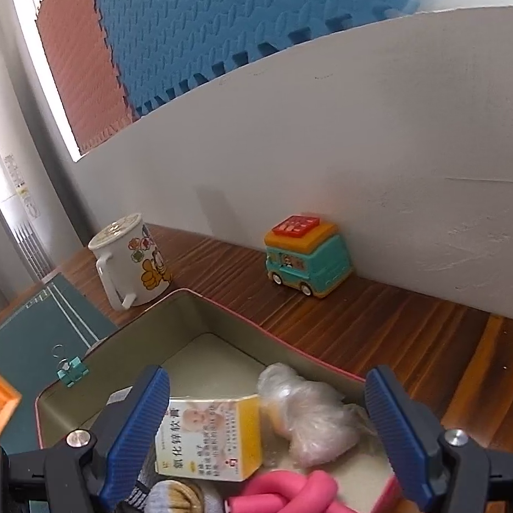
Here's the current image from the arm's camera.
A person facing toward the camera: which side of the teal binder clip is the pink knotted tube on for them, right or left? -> left
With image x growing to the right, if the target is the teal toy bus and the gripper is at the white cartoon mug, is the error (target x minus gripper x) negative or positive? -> positive
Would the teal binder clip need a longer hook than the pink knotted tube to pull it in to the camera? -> yes
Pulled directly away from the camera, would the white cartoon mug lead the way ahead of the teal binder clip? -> yes
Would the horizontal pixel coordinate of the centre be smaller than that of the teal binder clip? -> no
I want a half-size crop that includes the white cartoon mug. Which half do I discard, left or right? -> right
